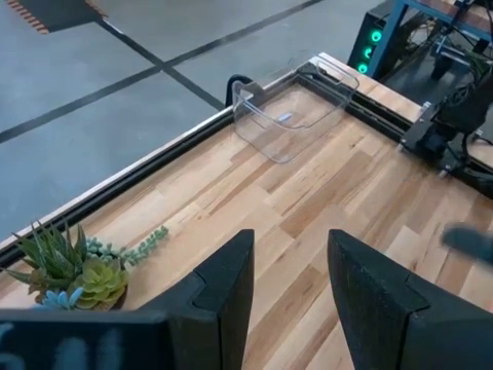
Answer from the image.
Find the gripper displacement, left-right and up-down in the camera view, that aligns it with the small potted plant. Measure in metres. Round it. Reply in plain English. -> Go 0.24 metres to the left and 0.19 metres down.
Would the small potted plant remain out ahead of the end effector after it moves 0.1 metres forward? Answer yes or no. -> Yes.
